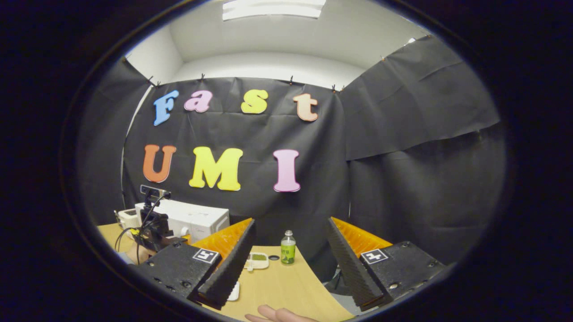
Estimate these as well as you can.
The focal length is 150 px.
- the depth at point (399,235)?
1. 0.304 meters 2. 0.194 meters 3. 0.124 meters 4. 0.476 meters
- 4
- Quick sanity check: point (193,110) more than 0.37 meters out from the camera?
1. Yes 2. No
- 1
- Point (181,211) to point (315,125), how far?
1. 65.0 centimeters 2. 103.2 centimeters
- 2
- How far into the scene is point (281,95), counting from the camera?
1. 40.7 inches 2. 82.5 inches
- 1
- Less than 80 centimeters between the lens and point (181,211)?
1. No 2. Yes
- 2
